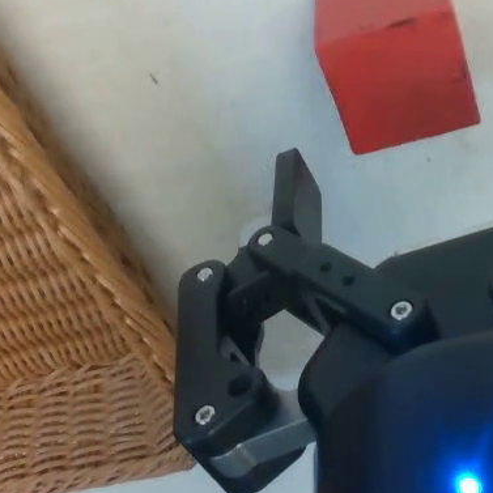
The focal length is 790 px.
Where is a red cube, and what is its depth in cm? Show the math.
Pixel: (395, 47)
Endpoints: (323, 71), (461, 34)
Size in the image = √((461 - 323)² + (71 - 34)²) = 143 px
Physical size ≈ 4.8 cm
Distance from the camera = focal length × physical size / size in the image = 790 × 4.8 / 143 = 26.5 cm
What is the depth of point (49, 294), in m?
0.40
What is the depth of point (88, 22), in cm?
31.6
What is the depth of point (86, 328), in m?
0.41
